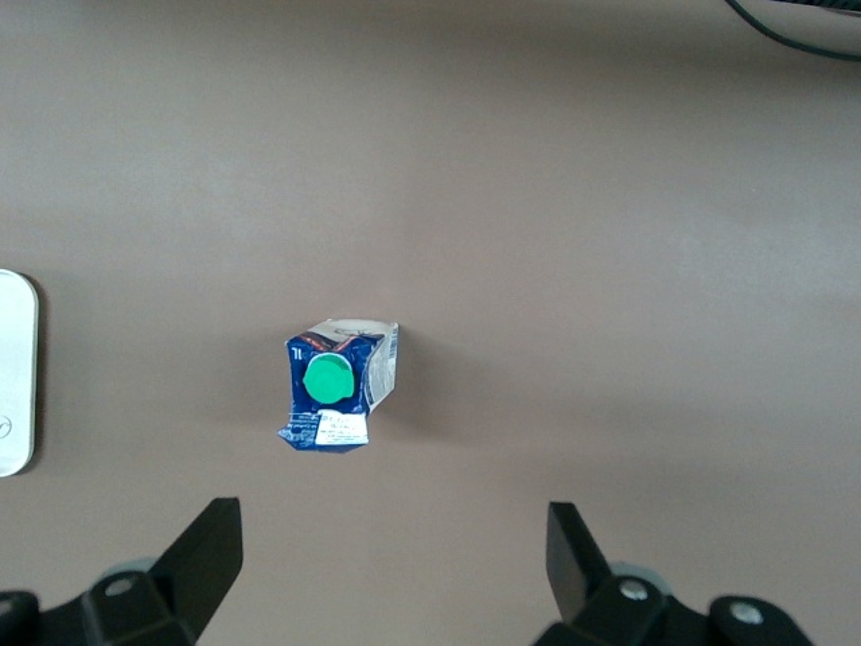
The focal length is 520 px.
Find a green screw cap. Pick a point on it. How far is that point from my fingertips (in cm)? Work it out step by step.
Where the fingertips would meet: at (399, 514), depth ≈ 16.4 cm
Green screw cap: at (330, 382), depth ≈ 34.5 cm
Ahead = object depth - fingertip depth = 34.5 - 16.4 = 18.1 cm
Right of the fingertips ≈ -5.8 cm
Down from the fingertips ≈ -2.2 cm
Straight-line distance = √(ahead² + right² + down²) = √(18.1² + (-5.8)² + (-2.2)²) = 19.1 cm
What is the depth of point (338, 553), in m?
0.564
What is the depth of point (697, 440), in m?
0.550
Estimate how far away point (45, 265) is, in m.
0.538
